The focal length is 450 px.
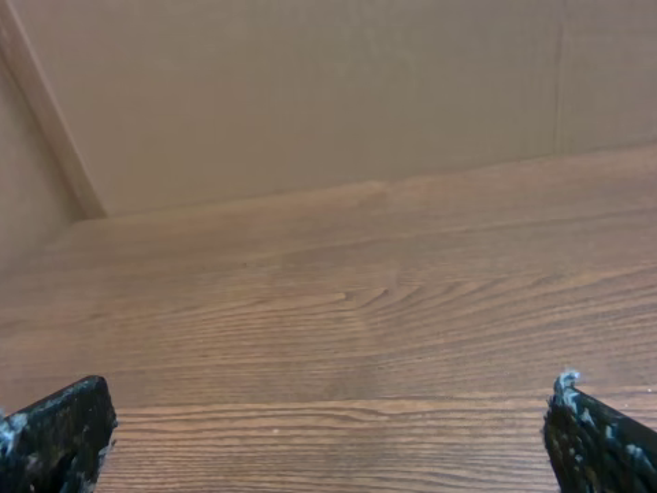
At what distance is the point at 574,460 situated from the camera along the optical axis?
0.085 m

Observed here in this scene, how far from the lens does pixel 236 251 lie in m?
0.531

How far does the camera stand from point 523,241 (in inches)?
16.65

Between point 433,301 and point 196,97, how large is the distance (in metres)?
0.433

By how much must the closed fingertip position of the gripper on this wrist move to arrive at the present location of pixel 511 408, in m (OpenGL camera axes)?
(0.113, -0.067, -0.178)

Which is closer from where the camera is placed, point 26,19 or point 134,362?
point 134,362

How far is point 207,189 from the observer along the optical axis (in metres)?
0.676

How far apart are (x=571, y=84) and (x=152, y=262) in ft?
1.823

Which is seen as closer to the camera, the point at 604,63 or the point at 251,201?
the point at 604,63

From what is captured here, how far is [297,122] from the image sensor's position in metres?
0.603

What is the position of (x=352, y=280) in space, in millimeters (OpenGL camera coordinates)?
(23, -32, -430)

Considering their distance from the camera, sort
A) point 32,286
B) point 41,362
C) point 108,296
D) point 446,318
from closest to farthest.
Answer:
point 446,318, point 41,362, point 108,296, point 32,286

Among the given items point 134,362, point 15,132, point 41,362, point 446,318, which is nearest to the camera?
point 446,318

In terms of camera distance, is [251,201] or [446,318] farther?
[251,201]

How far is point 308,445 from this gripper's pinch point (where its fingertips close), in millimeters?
210

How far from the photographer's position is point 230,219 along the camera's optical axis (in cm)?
61.4

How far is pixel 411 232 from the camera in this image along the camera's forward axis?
1.584 ft

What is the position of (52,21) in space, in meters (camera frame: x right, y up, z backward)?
(-0.364, 0.297, -0.587)

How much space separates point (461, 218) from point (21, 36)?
62.8 cm

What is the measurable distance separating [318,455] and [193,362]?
0.151m

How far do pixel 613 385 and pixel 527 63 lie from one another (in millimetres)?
402

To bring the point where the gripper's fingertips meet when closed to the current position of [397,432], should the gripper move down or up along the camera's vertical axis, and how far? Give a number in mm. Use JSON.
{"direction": "down", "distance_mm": 82}

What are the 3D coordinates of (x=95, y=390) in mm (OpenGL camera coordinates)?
(-47, -29, -90)

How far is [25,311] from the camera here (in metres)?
0.517

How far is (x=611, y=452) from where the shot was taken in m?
0.074

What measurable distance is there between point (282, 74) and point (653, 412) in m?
0.517

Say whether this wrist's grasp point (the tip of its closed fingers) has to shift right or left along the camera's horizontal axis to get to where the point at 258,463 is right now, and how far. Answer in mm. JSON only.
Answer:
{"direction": "left", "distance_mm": 45}
